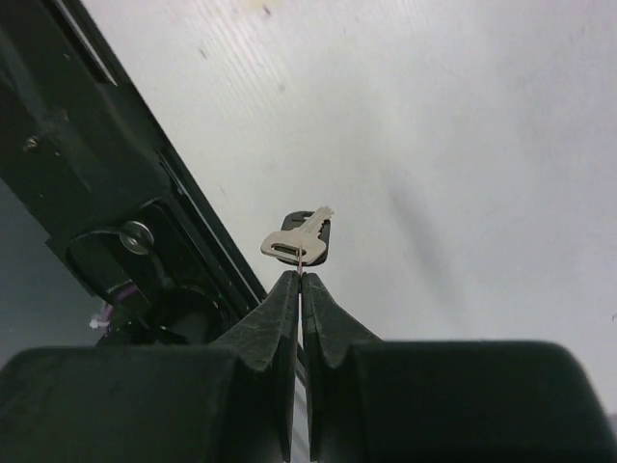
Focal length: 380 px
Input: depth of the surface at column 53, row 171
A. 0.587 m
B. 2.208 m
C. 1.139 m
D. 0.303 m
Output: D. 0.303 m
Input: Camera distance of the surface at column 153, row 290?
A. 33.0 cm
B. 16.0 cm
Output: A. 33.0 cm
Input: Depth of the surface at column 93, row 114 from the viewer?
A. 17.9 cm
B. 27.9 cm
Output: B. 27.9 cm
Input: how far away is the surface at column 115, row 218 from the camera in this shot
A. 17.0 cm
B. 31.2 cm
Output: B. 31.2 cm
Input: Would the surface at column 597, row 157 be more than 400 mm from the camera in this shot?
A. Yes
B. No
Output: B. No
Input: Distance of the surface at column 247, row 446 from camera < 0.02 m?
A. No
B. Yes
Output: A. No
